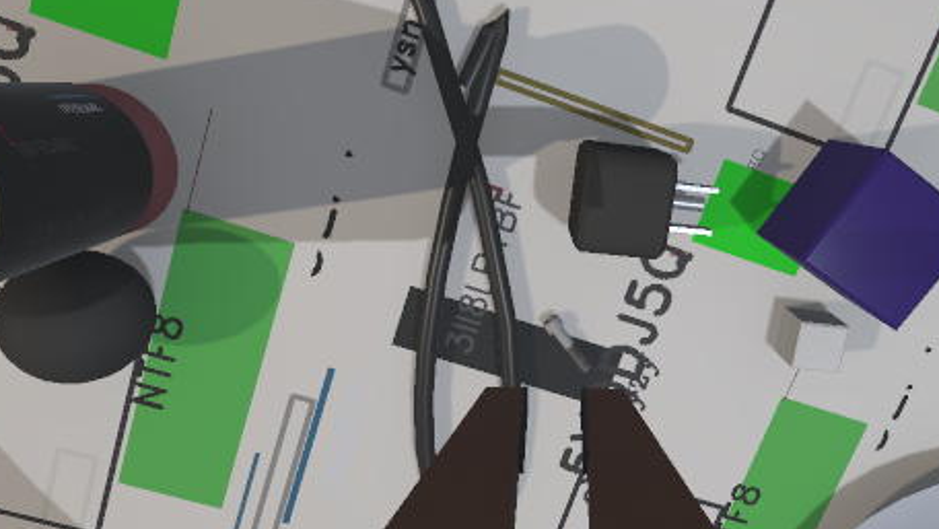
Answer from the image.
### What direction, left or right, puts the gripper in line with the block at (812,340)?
right

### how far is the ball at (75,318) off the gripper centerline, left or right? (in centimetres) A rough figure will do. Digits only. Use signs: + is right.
-13

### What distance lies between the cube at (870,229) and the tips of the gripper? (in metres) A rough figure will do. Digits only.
0.12

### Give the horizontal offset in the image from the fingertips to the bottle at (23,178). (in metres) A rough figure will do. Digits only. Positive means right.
-0.12

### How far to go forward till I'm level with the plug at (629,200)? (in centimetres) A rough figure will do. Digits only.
8

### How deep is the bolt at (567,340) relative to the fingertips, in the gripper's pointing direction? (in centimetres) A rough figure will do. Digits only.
10

